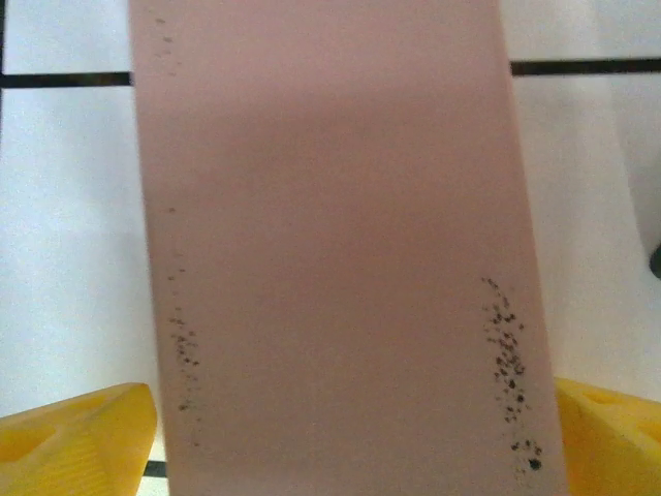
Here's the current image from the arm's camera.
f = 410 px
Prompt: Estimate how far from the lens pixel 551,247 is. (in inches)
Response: 3.7 in

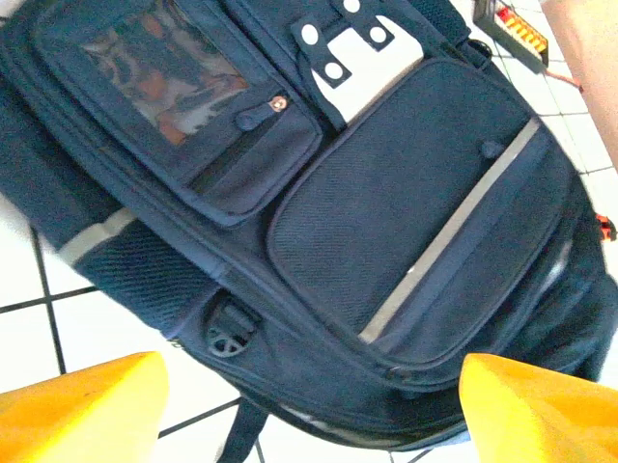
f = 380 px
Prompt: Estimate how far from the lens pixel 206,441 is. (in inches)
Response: 9.7 in

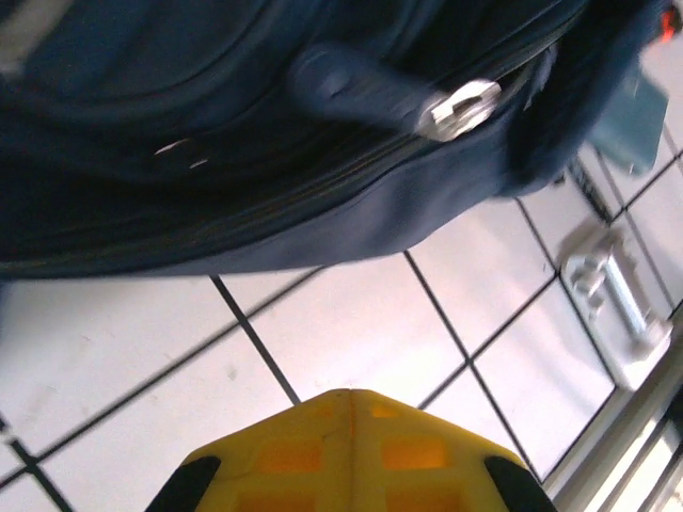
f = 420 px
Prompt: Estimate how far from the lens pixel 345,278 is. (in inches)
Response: 9.0 in

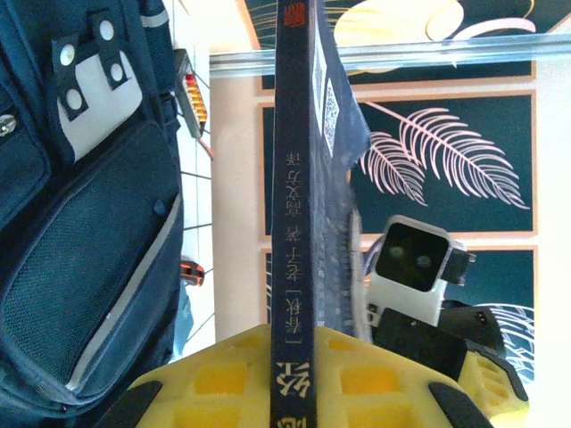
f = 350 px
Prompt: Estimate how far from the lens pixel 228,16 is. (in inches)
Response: 26.0 in

